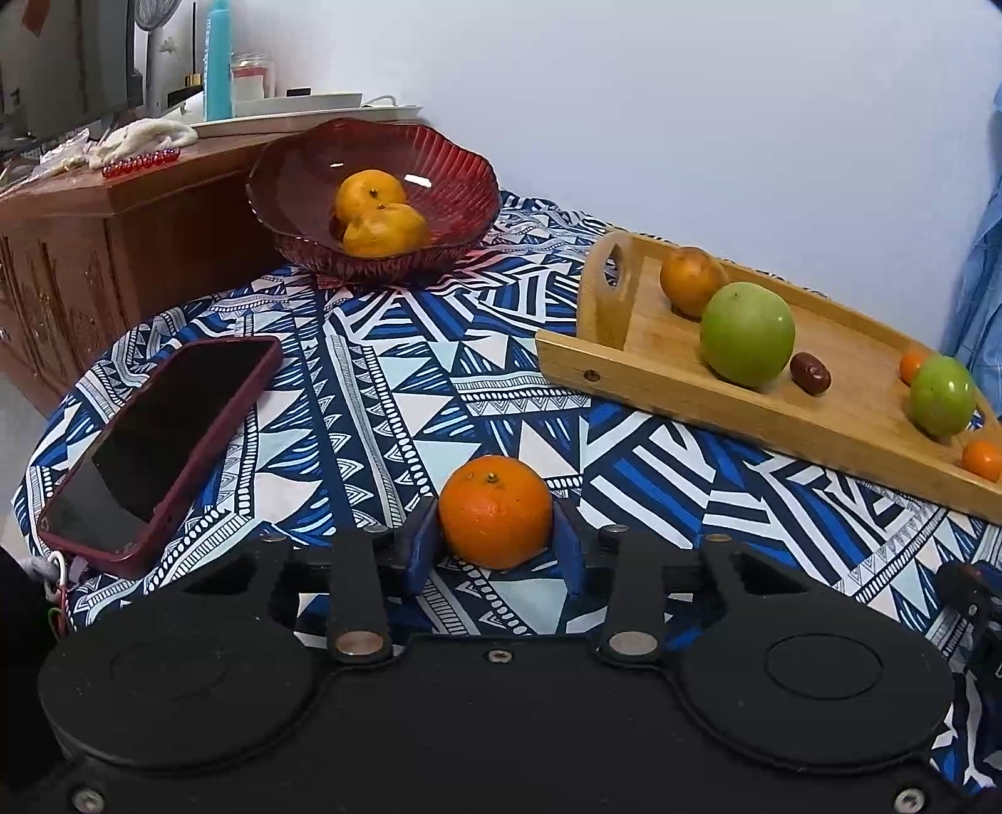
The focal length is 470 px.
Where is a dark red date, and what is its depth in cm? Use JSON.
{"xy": [808, 371], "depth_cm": 24.4}
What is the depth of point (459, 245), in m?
0.337
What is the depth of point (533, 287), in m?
0.353
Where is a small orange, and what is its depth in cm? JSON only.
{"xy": [495, 507], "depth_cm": 13.9}
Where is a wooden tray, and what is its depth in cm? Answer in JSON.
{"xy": [659, 365], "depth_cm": 21.6}
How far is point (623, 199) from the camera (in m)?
0.633
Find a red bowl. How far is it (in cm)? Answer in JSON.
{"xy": [450, 185], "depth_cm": 40.9}
